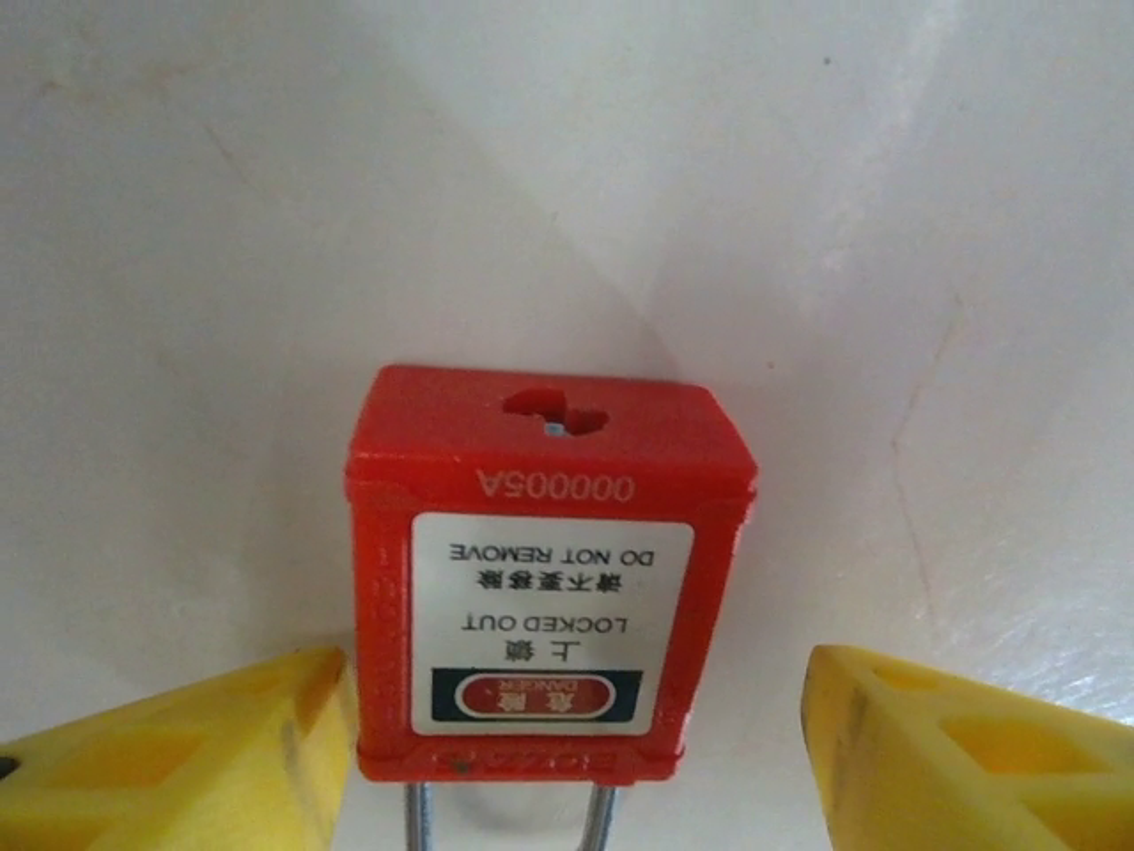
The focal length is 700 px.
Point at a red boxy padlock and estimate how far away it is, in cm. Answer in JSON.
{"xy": [550, 522], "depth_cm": 6.5}
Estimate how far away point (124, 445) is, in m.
0.080
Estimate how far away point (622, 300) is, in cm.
7.7
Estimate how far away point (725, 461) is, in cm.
6.6
